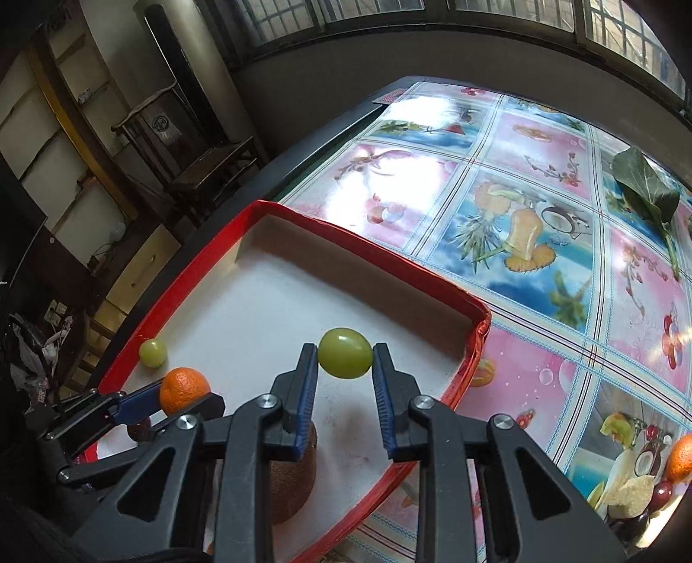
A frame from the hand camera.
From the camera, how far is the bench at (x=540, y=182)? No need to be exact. 0.19m
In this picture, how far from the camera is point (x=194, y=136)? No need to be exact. 1.18m
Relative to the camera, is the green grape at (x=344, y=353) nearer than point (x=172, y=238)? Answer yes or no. yes
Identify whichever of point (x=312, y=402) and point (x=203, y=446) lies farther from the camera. point (x=312, y=402)
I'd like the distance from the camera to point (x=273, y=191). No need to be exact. 0.26m
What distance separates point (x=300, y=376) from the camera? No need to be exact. 0.09m
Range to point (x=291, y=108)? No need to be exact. 1.34m
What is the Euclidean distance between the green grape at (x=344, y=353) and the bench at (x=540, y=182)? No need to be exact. 0.24m
